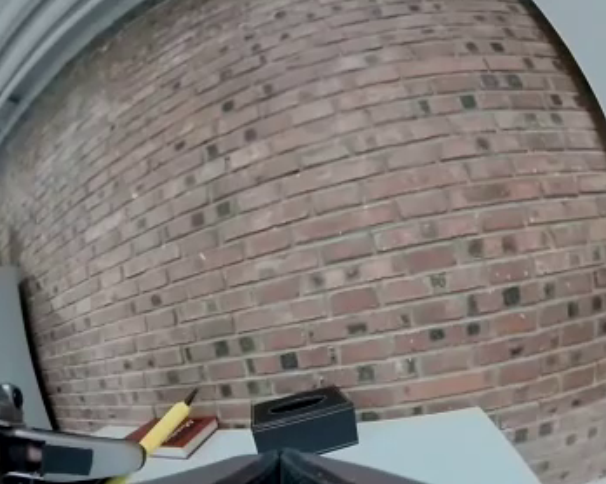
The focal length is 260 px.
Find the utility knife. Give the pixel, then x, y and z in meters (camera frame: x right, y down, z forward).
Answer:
(164, 427), at (-0.118, 0.150, 0.166)

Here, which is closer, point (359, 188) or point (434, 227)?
point (434, 227)

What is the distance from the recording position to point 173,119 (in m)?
0.748

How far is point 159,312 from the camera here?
66.3 cm

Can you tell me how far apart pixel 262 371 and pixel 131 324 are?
445 mm

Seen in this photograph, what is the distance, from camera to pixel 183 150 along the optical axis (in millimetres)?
720

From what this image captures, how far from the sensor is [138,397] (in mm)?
641

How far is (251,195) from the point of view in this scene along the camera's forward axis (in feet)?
2.146

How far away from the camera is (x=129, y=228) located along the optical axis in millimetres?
727

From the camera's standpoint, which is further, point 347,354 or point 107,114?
point 107,114

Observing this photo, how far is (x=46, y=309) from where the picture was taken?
79.5cm

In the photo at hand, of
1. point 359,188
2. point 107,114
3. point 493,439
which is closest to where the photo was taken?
point 493,439

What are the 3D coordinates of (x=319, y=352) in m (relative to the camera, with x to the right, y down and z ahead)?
(0.040, 0.249, 0.561)

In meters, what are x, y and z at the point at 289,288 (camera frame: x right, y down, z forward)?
(-0.030, 0.105, 0.600)

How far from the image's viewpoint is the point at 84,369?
2.321ft

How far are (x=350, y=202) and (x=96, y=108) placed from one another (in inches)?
40.32

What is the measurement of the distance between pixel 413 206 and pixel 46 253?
4.298 ft

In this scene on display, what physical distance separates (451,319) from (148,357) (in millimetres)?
817
